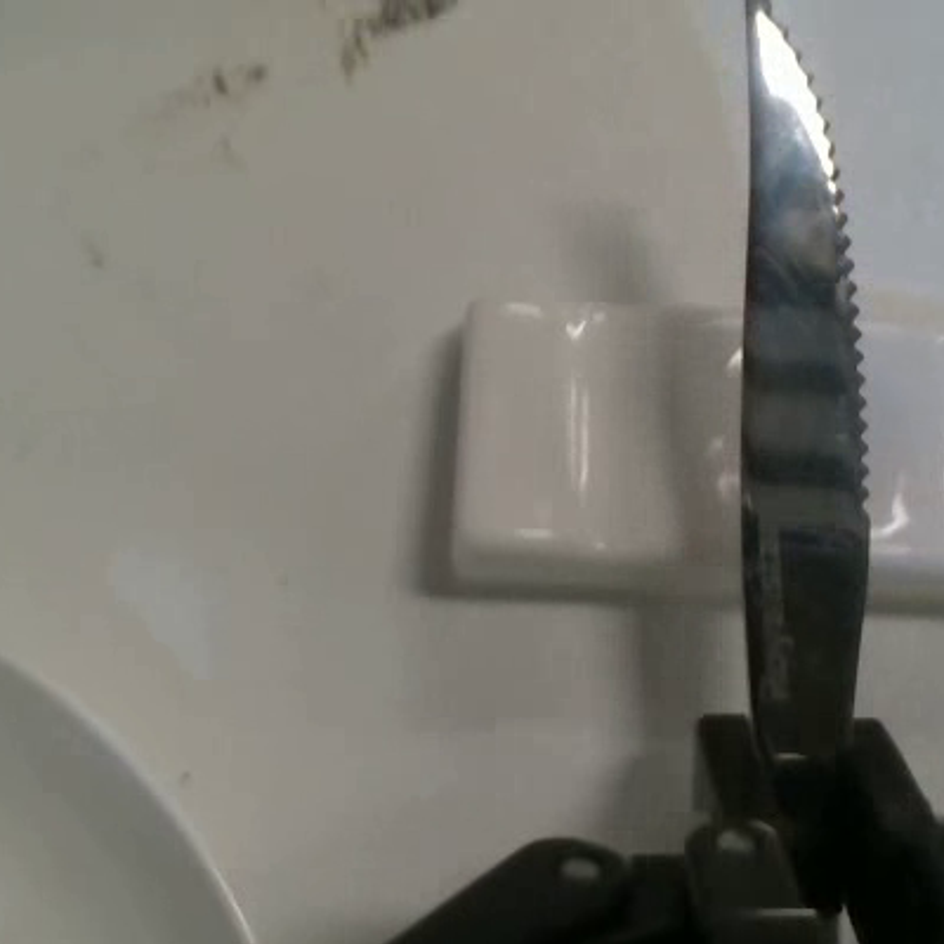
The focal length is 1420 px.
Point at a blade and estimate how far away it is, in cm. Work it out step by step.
Location: (803, 388)
Edge pixels: (745, 379), (861, 377)
Size in pixels = sqrt((861 - 745)^2 + (379 - 377)^2) = 116 px
True size: about 1.3 cm
Distance from the camera = focal length * true size / size in pixels = 1420 * 1.3 / 116 = 15.9 cm
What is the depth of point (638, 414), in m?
0.209
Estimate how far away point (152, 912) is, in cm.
18.8
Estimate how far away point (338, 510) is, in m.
0.218
